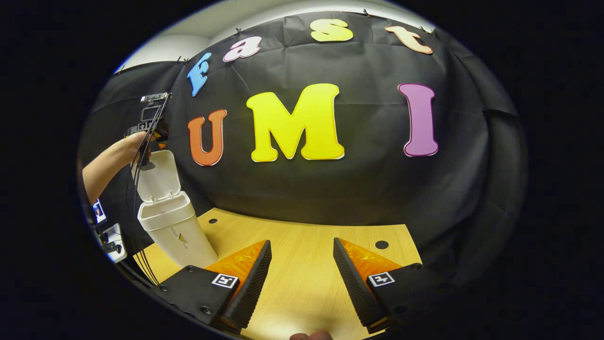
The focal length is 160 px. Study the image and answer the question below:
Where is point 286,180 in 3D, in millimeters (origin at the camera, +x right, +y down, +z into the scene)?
(-62, 22, 574)

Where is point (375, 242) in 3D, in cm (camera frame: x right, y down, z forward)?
(27.7, 29.0, 48.1)

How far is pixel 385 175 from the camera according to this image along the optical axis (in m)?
0.467

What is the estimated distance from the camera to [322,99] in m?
0.443

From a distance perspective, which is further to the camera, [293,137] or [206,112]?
[206,112]

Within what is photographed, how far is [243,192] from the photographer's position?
0.658m

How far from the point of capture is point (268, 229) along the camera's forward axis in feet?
2.085

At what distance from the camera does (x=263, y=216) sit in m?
0.719

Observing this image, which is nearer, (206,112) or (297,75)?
(297,75)

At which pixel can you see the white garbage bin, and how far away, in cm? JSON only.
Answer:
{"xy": [181, 233], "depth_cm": 29.6}

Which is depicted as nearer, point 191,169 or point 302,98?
point 302,98

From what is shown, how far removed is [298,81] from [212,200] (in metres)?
0.832

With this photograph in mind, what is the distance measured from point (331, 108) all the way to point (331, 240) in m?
0.545

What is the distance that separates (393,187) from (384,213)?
13.9 centimetres

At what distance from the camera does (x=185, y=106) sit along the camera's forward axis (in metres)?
0.625

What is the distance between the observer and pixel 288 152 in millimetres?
532

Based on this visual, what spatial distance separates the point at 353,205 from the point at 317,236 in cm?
20.6

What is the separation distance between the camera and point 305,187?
0.567 m
